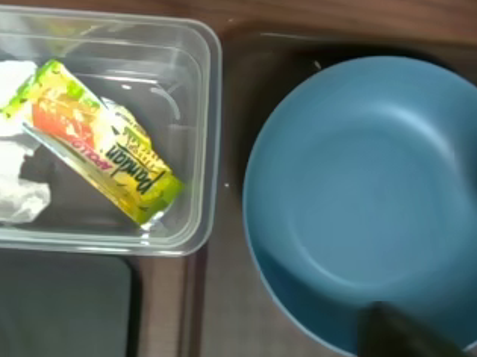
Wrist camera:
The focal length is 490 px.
From the middle of the image, which direction, right or left, should a sideways sweep go so that it meets the yellow-green snack wrapper on its way to the border?
left
To set a cup down right next to the yellow-green snack wrapper, which side of the image should it go on, left or right?
left
